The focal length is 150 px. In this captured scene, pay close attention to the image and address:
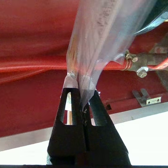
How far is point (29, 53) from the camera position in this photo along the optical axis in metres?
0.268

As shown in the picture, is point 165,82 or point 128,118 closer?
point 128,118

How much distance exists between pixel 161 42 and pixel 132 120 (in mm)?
237

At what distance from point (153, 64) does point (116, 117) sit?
0.120 m

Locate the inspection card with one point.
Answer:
(99, 35)

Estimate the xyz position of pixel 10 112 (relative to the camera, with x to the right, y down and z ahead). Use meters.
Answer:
(-0.131, 0.051, 0.254)

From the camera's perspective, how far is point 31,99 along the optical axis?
0.280 metres

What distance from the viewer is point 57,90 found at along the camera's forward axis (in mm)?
309

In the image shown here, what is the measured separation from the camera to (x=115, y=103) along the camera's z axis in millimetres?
340

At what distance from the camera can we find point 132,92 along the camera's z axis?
37.9 centimetres

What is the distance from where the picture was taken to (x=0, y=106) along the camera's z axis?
0.254m

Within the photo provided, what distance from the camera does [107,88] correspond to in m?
0.362

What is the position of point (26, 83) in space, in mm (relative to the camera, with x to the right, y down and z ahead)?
(-116, -1, 293)

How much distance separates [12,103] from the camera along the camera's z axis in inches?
10.39

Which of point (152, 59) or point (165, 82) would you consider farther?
point (165, 82)

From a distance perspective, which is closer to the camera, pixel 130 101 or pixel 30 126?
pixel 30 126

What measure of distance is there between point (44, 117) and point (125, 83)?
220 mm

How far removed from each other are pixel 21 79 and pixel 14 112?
0.072 metres
